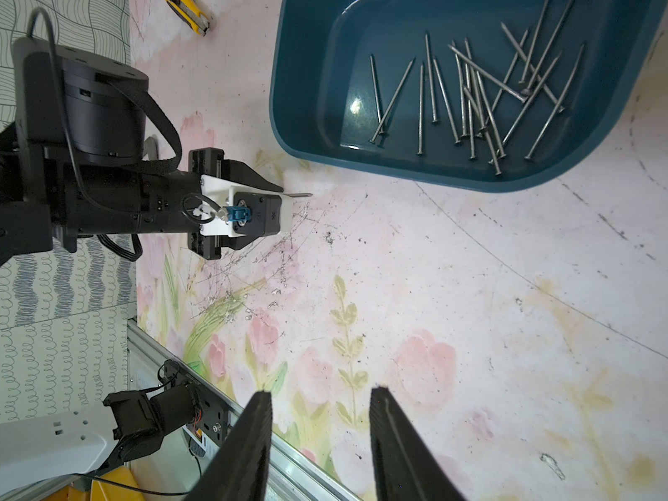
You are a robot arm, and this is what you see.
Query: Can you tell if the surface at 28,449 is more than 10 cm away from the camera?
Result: Yep.
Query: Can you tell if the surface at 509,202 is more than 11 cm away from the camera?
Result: Yep.
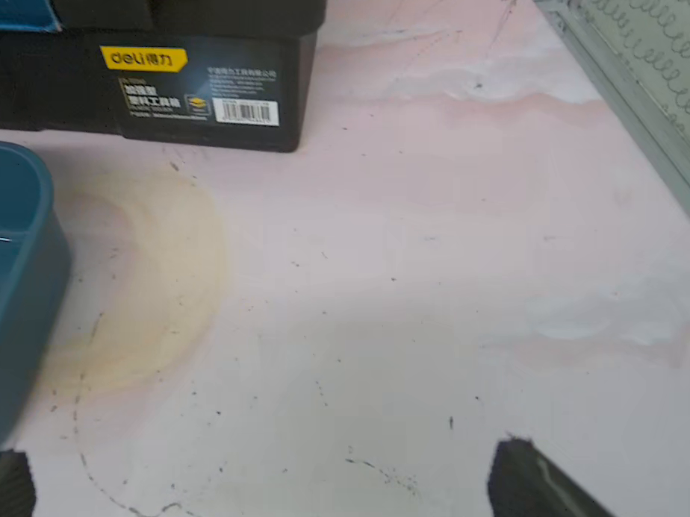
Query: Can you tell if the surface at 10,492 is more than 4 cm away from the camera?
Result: Yep.
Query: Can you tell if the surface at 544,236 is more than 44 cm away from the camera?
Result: Nope.
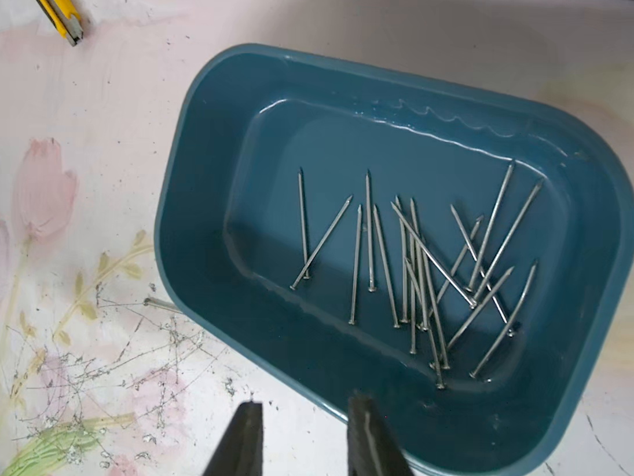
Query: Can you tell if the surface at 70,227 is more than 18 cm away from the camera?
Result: Yep.
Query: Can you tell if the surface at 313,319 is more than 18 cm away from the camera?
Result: Yep.
